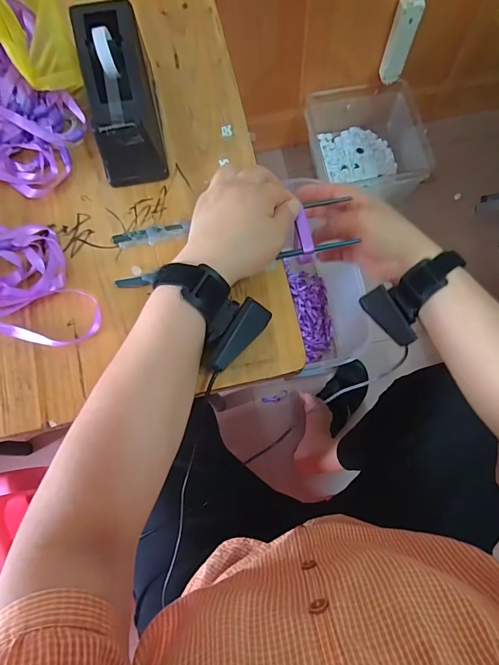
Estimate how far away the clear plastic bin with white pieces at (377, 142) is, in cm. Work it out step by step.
Edge pixels: (308, 142), (429, 142)
Physical size ≈ 35.0 cm
Size in the image = 429 − 308 = 121 px
Focal length ≈ 390 px
Depth = focal length × physical size ÷ size in the image = 390 × 35.0 ÷ 121 = 112.8 cm
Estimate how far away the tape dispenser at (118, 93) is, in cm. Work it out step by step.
Edge pixels: (101, 2), (138, 185)
Physical size ≈ 17.7 cm
Size in the image = √((138 − 101)² + (185 − 2)²) = 187 px
Depth = focal length × physical size ÷ size in the image = 390 × 17.7 ÷ 187 = 36.9 cm
